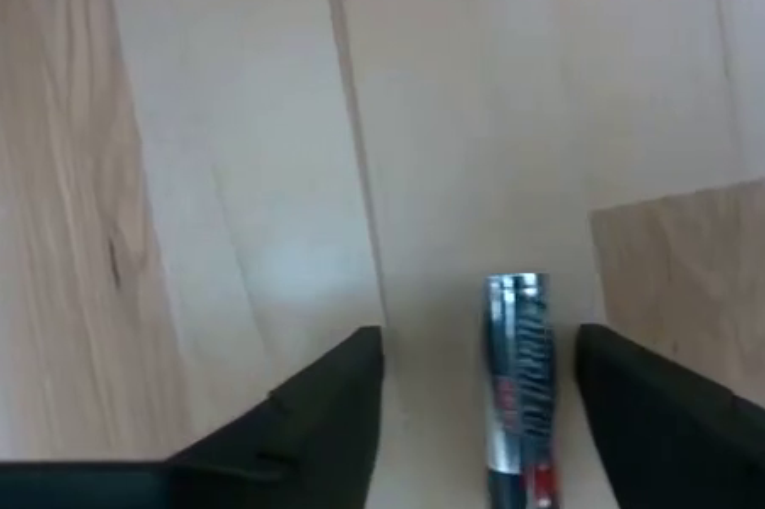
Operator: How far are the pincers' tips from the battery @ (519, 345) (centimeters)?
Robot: ~1.8 centimetres
